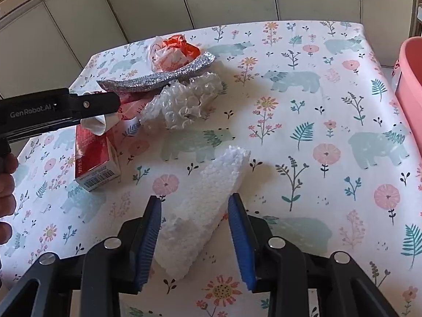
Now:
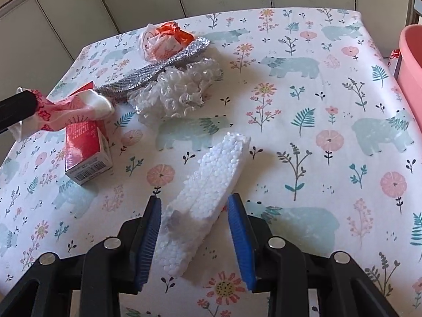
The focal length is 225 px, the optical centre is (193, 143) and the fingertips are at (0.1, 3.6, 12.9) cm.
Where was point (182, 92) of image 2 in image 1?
[182, 105]
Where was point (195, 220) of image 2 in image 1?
[197, 227]
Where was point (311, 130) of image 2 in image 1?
[309, 143]
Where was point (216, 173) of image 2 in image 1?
[217, 184]
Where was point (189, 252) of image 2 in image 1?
[190, 257]
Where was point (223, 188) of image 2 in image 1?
[223, 198]
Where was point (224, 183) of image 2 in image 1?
[225, 194]
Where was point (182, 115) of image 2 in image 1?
[181, 128]
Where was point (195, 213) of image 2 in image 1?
[196, 221]
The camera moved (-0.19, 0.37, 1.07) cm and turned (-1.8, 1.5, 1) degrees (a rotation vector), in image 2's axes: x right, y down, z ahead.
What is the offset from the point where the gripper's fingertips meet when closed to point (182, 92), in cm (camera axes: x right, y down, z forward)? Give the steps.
In image 1: (182, 105)
Lens distortion: small
Without the rotation = (182, 105) rotated by (1.8, -1.5, -1) degrees = (175, 98)
Shift in x = 175 − 182 = -7 px, too small to triangulate
Estimated depth ≈ 18.2 cm
Right of the camera = (x − centre x) × depth / focal length = (182 − 193) × 18.2 / 225 = -0.9 cm
Down from the camera = (y − centre y) × depth / focal length = (92 − 143) × 18.2 / 225 = -4.1 cm
From the fingertips = (right, down, depth) − fingertips = (-0.9, -4.1, 18.2) − (0.1, 3.6, 12.9) = (-1.0, -7.7, 5.3) cm
Between the fingers? no
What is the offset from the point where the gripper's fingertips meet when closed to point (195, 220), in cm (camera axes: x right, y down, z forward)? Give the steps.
In image 1: (197, 227)
Lens distortion: small
Without the rotation = (197, 227) rotated by (1.8, -1.5, -1) degrees = (192, 219)
Shift in x = 192 − 195 = -3 px, too small to triangulate
Estimated depth ≈ 13.0 cm
Right of the camera ≈ 0.1 cm
Down from the camera ≈ 4.7 cm
From the fingertips = (right, down, depth) − fingertips = (0.1, 4.7, 13.0) − (0.1, 3.6, 12.9) = (0.0, 1.1, 0.1) cm
Between the fingers? yes
